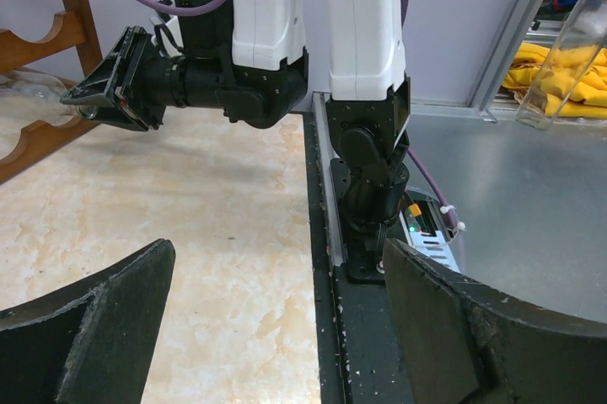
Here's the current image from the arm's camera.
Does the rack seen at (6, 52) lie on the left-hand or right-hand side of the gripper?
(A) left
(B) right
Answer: (A)
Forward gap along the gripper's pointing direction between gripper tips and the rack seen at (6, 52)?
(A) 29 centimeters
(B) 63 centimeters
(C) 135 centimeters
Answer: (A)
